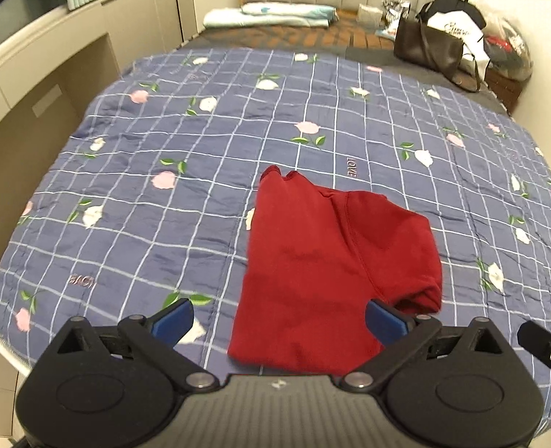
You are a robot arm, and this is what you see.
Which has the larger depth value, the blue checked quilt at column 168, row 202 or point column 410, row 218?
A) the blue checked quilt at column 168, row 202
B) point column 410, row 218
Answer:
A)
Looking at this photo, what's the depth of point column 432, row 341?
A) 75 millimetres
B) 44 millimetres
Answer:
A)
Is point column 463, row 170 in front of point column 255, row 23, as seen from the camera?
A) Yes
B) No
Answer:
A)
